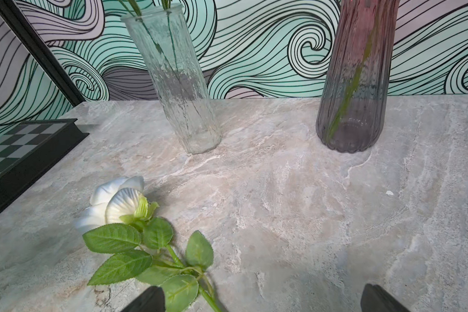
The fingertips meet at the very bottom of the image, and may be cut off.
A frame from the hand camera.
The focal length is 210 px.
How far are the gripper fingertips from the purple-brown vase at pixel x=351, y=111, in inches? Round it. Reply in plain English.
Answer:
From the fingertips, the distance to the purple-brown vase at pixel x=351, y=111 comes to 11 inches.
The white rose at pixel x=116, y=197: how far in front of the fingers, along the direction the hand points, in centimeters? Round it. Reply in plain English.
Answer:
For the fingertips to be even with the white rose at pixel x=116, y=197, the arm must advance 15 centimeters.
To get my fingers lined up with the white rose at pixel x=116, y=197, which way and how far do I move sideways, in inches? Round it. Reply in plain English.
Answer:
The side-to-side move that centers the gripper on the white rose at pixel x=116, y=197 is 7 inches left.
